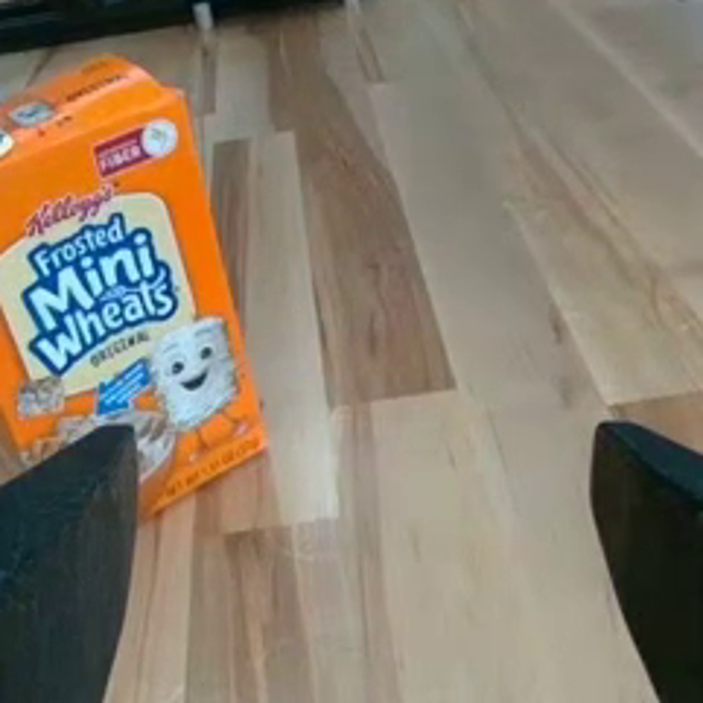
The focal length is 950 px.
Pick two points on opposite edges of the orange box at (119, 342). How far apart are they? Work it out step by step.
Physical size: about 12.6 cm
Opposite edges: (15, 96), (182, 491)
Apparent size = sqrt((182 - 15)^2 + (491 - 96)^2) = 429 px
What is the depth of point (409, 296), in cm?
36.7
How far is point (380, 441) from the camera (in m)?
0.303
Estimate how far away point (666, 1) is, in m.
0.590
